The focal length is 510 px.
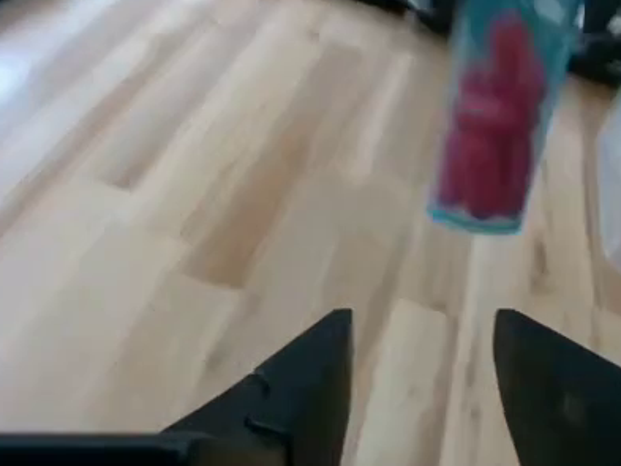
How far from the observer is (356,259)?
334mm

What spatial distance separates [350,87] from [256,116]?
9.3 cm

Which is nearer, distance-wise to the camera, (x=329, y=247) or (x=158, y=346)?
(x=158, y=346)

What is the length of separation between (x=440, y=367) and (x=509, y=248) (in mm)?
116

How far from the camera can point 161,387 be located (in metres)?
0.269

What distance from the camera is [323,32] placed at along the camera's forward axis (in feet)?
1.637

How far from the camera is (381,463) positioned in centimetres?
25.4

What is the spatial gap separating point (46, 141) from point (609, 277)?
15.89 inches

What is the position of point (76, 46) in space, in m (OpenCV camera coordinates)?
(-0.181, -0.146, 0.434)

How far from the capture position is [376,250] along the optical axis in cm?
34.1

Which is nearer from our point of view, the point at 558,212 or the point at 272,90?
the point at 558,212

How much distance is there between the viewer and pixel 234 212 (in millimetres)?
347

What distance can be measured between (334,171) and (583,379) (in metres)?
0.323

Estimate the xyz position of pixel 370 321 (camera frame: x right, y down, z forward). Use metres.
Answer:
(0.037, 0.053, 0.306)

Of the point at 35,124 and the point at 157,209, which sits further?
the point at 35,124

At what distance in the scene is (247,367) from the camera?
0.280 meters

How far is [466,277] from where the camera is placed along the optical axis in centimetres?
33.5

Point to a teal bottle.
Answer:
[503, 92]
